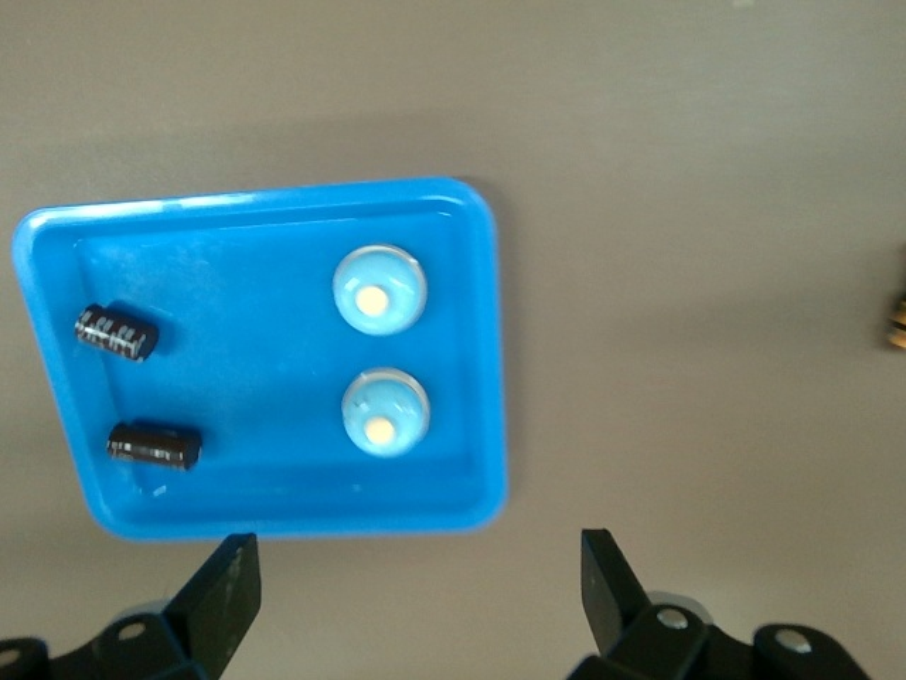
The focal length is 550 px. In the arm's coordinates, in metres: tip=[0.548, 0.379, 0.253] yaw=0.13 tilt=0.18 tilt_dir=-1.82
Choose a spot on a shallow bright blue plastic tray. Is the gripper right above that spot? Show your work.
Shallow bright blue plastic tray: pixel (490, 354)
Spot straight below the gripper: (460, 328)
Offset right in the picture ≈ 0.022 m
Offset up in the picture ≈ -0.012 m
Picture right, in the arm's axes = (cos(yaw), sin(yaw)) = (cos(0.13), sin(0.13)) = (0.992, 0.130)
Picture up, in the arm's axes = (-sin(yaw), cos(yaw)) = (-0.130, 0.992)
Move = offset right × picture right + offset up × picture up = 0.022 × (0.992, 0.130) + (-0.012) × (-0.130, 0.992) = (0.023, -0.009) m
New position = tip + move = (0.548, 0.379) + (0.023, -0.009) = (0.571, 0.370) m
Distance to move = √(0.023² + (-0.009)²) = 0.025 m
Lined up (within 0.02 m)? 0.025 ≥ 0.02, so no
